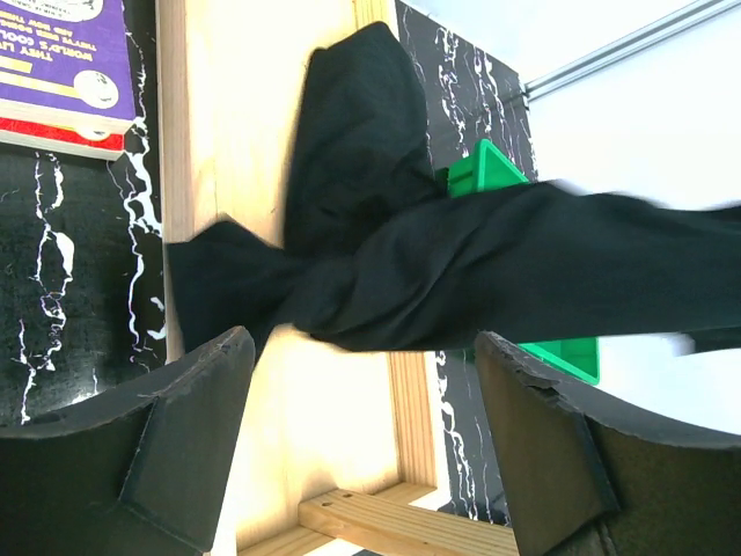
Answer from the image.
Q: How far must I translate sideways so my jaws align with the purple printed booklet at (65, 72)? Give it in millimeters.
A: Left: 178 mm
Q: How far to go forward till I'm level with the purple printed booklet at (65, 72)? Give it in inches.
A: 7.0 in
